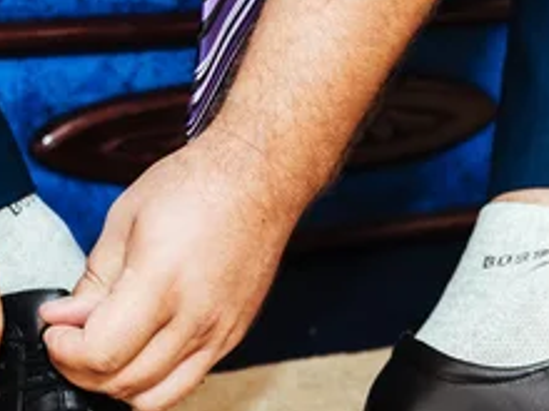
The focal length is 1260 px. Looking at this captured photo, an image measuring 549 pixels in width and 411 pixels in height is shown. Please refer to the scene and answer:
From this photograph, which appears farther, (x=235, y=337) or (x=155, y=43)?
(x=155, y=43)

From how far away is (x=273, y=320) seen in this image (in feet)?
3.42

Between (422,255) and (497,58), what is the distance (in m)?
0.18

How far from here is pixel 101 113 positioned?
0.95 metres

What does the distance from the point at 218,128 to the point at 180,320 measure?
0.35 ft

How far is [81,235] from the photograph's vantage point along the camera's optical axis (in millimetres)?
987

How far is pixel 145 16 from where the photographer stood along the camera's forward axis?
96 centimetres

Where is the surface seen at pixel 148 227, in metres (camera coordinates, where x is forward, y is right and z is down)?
(0.64, -0.06, 0.01)

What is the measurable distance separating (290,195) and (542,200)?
6.8 inches

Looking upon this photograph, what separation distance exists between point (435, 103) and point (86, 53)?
29 cm

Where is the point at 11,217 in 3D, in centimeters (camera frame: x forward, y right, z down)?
(80, -16, 1)

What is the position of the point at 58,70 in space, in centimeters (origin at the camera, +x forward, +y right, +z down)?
(95, -16, -10)

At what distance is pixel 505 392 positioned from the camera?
27.9 inches

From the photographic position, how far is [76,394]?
2.38 ft

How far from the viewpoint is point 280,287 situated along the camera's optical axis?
104cm

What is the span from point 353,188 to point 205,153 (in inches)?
15.5

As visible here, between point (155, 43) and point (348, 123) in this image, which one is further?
point (155, 43)

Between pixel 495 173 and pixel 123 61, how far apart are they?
32cm

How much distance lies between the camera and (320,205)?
104 centimetres

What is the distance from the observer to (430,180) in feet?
3.56
